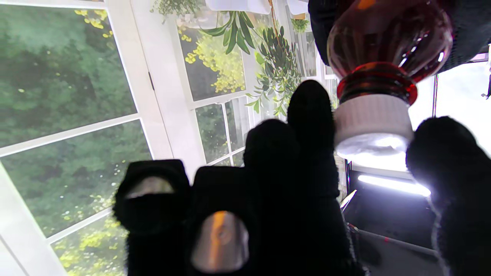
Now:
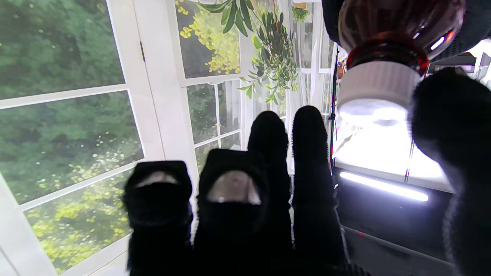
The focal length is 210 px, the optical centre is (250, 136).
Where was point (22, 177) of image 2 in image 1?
[48, 211]
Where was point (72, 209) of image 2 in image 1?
[95, 238]
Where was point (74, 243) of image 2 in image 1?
[99, 271]
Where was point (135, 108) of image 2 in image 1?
[148, 135]
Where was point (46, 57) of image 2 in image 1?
[64, 97]
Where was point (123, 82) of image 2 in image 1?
[135, 111]
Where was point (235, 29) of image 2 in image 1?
[237, 48]
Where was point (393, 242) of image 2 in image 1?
[423, 246]
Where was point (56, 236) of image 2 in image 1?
[82, 266]
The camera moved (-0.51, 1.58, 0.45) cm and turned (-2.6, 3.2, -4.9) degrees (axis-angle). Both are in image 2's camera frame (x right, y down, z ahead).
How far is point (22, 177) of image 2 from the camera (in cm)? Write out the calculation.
Same point in image 1: (48, 211)
Lens distortion: too large to triangulate
Depth ≈ 33.6 cm
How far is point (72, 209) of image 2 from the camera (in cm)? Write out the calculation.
Same point in image 1: (95, 238)
Lens distortion: small
Without the rotation = (95, 238) rotated by (2.6, -3.2, 4.9) degrees = (71, 216)
Disparity in y = 216 − 209 = 7 px, too small to triangulate
Depth ≈ 40.0 cm
